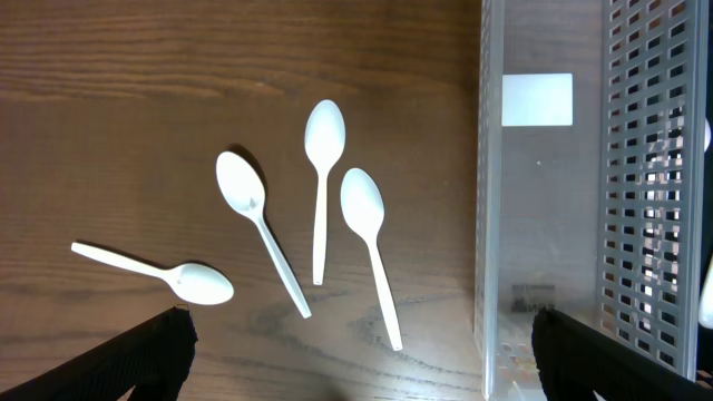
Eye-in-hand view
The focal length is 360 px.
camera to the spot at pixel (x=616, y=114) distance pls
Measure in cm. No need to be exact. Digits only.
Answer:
30
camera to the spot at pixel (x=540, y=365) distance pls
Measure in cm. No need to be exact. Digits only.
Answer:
9
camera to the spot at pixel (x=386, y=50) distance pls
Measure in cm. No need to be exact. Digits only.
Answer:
33
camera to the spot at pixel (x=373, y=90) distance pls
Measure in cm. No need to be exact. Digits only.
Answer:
33
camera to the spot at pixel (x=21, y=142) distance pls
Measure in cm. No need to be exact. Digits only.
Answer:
36
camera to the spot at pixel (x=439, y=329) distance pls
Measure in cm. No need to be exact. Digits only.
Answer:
32
